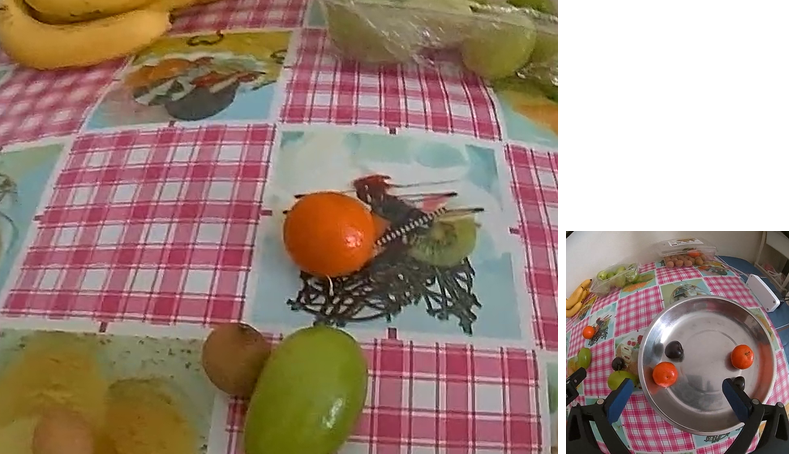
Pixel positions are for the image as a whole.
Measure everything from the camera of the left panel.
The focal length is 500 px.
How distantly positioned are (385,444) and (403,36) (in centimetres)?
22.4

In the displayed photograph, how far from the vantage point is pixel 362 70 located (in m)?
0.306

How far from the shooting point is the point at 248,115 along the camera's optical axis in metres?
0.283

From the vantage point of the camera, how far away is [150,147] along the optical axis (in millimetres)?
276

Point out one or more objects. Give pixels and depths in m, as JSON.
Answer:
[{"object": "green mango", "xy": [306, 401], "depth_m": 0.146}, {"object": "mandarin", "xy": [331, 230], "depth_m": 0.192}, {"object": "small tan fruit", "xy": [63, 444], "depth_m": 0.156}, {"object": "kiwi", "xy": [236, 357], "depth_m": 0.169}]

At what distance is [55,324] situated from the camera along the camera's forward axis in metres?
0.209

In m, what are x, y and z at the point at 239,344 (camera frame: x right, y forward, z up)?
(-0.014, 0.171, -0.041)

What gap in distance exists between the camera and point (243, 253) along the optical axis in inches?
8.82

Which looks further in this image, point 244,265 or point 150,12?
point 150,12

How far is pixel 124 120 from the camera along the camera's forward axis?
294mm

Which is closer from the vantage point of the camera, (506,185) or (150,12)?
(506,185)

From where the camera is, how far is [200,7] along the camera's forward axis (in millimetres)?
396

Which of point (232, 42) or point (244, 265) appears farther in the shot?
point (232, 42)

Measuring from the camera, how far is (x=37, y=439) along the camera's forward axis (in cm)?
15.9

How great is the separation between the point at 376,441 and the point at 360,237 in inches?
3.07

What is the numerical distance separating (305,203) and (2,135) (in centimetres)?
24.0

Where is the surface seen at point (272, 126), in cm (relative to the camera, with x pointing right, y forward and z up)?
(-0.4, 27.4, 5.6)

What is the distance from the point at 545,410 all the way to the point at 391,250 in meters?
0.096
